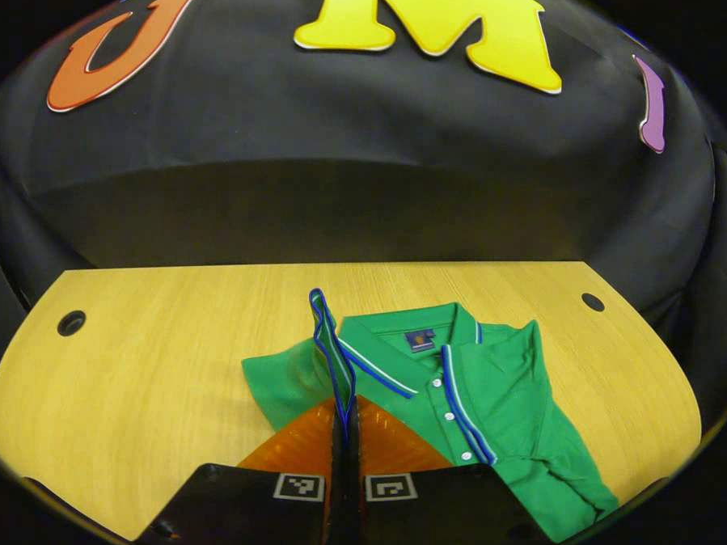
Depth estimate for the pale wood-grain table at [151, 372], please.

6.9in

Is the spot at pixel [168, 141] or the spot at pixel [171, 334] the nearer one?

the spot at pixel [168, 141]

Compute the norm of the vector from the spot at pixel [457, 159] to the pale wood-grain table at [151, 372].

16.8in

